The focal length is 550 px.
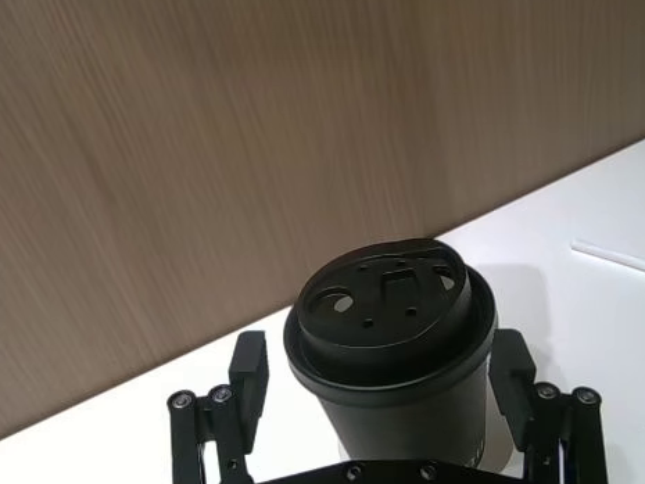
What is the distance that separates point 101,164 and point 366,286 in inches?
7.61

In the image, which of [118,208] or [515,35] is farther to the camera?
[515,35]

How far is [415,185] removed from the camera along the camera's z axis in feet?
1.391

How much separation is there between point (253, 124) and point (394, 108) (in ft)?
0.344

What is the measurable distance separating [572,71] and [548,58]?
30mm

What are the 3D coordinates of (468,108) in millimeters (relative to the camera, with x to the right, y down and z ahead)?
(113, -103, 415)

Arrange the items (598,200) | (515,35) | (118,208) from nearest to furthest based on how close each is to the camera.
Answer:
(118,208)
(515,35)
(598,200)

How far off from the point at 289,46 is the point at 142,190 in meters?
0.129

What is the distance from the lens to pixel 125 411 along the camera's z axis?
1.197 feet

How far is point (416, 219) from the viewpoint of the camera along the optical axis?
438mm

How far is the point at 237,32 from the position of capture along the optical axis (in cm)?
33.1

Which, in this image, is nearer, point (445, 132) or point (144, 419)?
point (144, 419)

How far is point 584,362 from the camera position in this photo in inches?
11.65

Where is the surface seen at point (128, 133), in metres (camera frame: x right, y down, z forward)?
(-0.115, -0.064, 0.331)

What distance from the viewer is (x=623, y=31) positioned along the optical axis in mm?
445

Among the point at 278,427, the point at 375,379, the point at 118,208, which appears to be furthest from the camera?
the point at 118,208

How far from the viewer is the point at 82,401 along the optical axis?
38.5cm

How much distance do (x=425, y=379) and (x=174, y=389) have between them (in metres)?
0.234

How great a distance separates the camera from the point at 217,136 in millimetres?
352

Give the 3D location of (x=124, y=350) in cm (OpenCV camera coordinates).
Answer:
(-13.5, 7.4, 38.3)

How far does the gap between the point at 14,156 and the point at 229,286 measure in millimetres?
156

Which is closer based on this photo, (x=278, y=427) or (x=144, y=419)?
(x=278, y=427)

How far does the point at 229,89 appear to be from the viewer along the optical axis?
343mm
